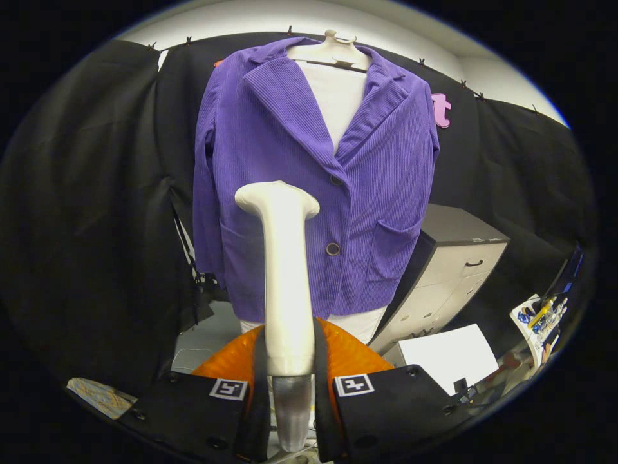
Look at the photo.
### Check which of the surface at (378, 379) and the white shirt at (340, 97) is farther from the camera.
The white shirt at (340, 97) sits farther back.

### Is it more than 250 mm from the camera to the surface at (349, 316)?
Yep.

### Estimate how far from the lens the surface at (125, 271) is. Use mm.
Around 678 mm.

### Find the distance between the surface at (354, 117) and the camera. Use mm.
293 mm from the camera.

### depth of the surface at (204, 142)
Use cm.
That's 25.3 cm.

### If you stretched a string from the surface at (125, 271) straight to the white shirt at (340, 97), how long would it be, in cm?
Close to 108.4 cm.

